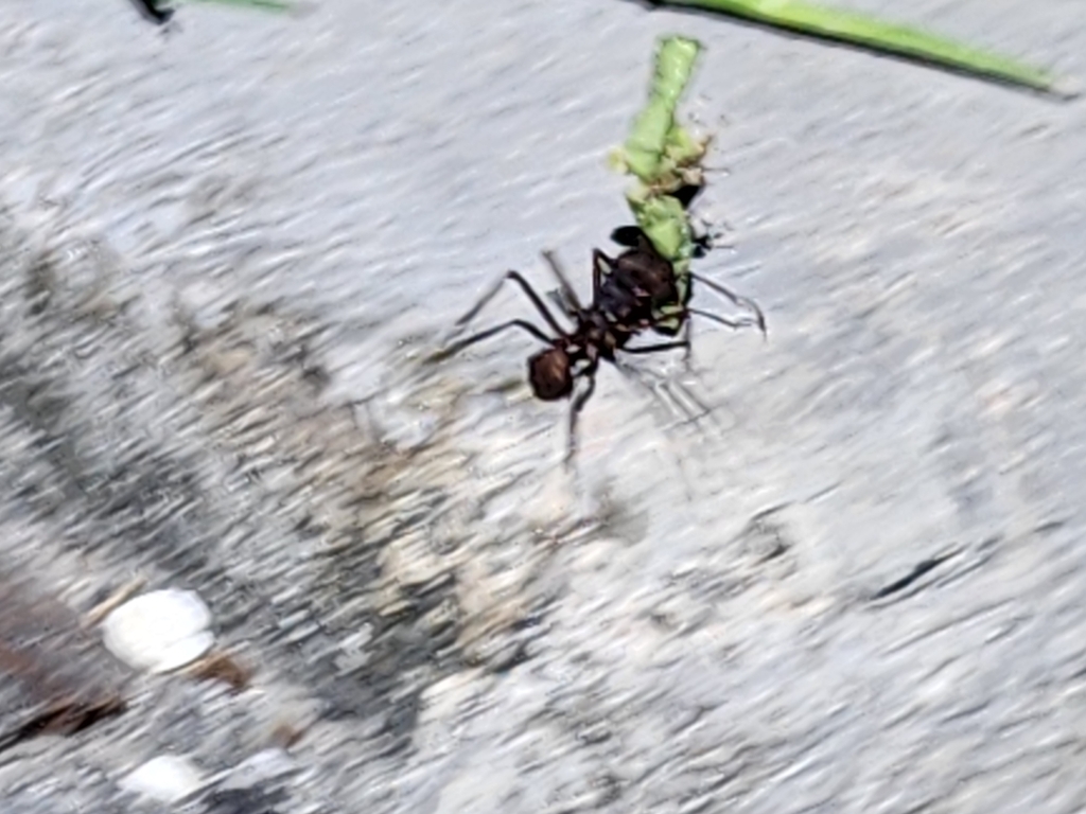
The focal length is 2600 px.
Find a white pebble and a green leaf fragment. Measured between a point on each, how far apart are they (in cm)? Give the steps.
White pebble: at (160, 631), depth ≈ 10.7 cm
Green leaf fragment: at (665, 159), depth ≈ 10.9 cm
Difference across the image ≈ 2.9 cm
Depth difference = 10.9 − 10.7 = 0.2 cm
Total distance = √(difference across the image² + depth difference²) = √(2.9² + 0.2²) = 2.9 cm
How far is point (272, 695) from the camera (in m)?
0.105
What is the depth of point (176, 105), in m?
0.114
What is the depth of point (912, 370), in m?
0.106
